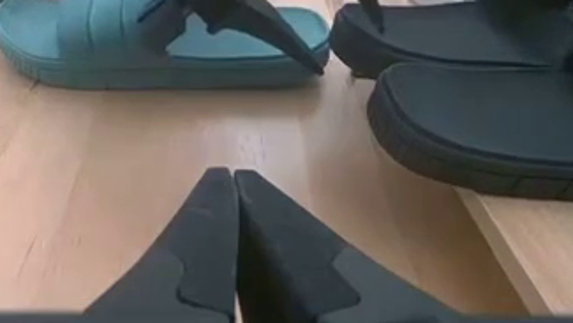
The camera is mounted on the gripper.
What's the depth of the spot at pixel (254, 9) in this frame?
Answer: 32.8 centimeters.
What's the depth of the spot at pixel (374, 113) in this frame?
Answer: 32.5 centimeters.
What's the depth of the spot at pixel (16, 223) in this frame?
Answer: 29.3 centimeters.
